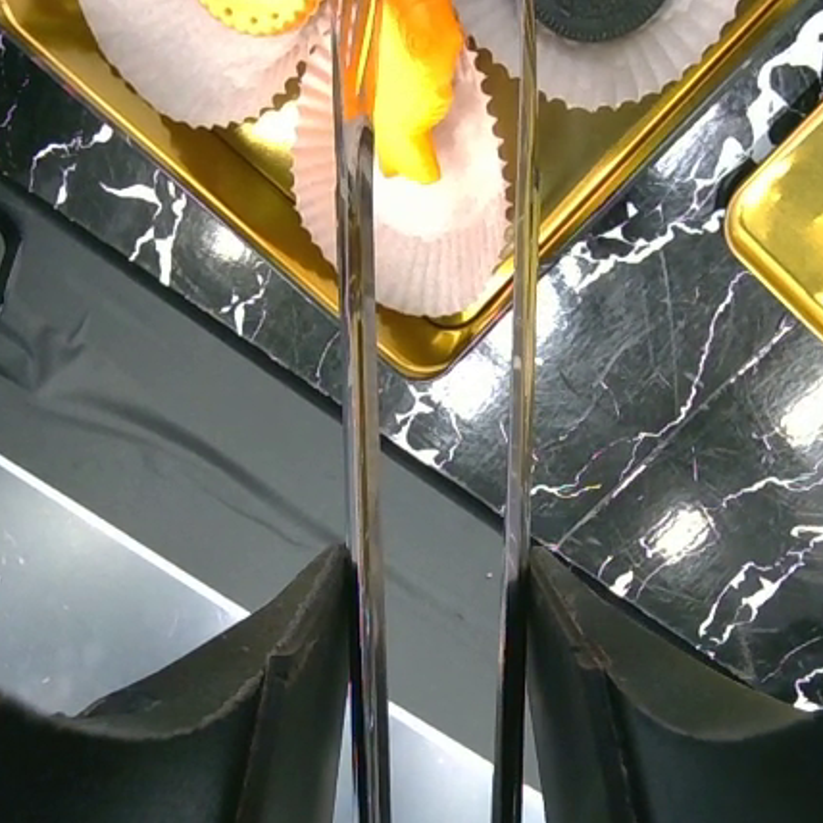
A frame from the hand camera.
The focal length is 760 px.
Operator question: is the gold tin @ (237, 168) on the right of the gripper? True or false?
False.
Estimate how far from the lens the gold tin @ (237, 168) is. (Unit: centimetres)
24.5 cm.
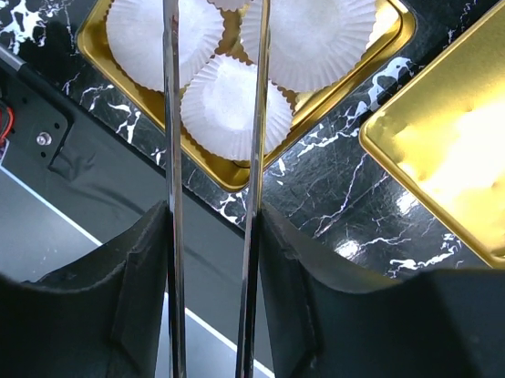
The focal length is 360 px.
Operator question: is the smooth yellow tray @ (437, 138) on the right of the gripper? True or false?
True.
Estimate how far from the lens the smooth yellow tray @ (437, 138) is. (Unit: centimetres)
26.8 cm.
